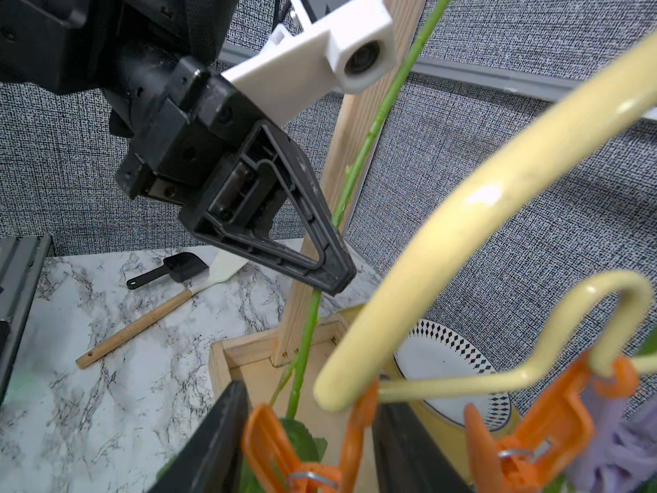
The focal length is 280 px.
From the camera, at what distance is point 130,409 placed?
13.33 inches

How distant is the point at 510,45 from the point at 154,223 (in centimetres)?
81.7

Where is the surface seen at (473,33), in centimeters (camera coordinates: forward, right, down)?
(58.4, 29.7, -41.0)

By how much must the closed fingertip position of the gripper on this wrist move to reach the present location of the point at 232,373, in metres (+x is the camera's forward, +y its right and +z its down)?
(0.314, -0.140, 0.130)

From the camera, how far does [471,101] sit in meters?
0.603

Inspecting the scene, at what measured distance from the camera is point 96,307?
0.434 m

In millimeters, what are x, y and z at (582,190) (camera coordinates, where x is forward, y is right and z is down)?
(480, 411, -85)

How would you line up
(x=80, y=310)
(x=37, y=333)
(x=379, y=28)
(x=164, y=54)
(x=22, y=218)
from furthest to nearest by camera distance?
(x=22, y=218), (x=80, y=310), (x=37, y=333), (x=164, y=54), (x=379, y=28)

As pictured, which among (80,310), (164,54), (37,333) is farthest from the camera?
(80,310)

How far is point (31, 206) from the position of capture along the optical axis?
0.486 m

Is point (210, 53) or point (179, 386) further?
point (179, 386)

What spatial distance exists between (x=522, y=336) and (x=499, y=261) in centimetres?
13.7

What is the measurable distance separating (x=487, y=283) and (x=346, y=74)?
587 mm

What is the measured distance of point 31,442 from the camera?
28.3cm

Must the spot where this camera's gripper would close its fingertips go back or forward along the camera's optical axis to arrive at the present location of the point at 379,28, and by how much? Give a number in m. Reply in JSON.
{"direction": "forward", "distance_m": 0.027}

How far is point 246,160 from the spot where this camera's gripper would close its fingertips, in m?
0.100

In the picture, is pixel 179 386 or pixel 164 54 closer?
pixel 164 54

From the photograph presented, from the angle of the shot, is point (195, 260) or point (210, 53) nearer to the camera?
point (210, 53)

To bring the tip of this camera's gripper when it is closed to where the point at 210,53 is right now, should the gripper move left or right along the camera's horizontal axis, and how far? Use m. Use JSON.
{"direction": "left", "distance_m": 0.066}

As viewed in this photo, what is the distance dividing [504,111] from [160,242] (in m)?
0.799

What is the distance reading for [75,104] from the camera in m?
0.451

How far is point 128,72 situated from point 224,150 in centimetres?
8.7

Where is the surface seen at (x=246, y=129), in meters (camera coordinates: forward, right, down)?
(0.128, -0.040, -0.052)

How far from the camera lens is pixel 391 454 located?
0.077 meters

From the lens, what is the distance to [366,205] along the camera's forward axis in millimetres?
877

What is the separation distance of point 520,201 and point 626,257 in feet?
1.880

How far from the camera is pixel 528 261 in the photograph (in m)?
0.548
